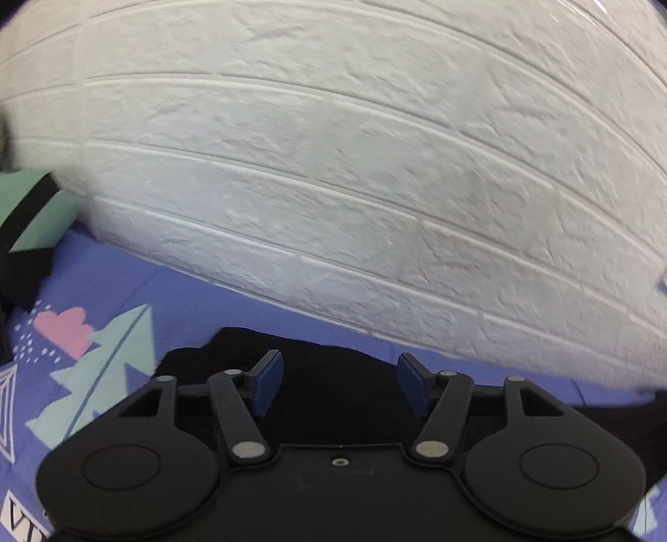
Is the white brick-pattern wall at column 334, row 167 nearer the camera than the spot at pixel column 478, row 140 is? no
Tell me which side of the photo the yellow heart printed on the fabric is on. The heart is on the left, but it's pink, not yellow.
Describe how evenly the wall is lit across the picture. The wall is lit unevenly, with brighter glare toward the upper right and softer shading elsewhere.
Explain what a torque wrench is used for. It tightens a bolt or nut to a specific, controlled torque.
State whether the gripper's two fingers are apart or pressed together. The two fingers are apart, with a wide gap between them.
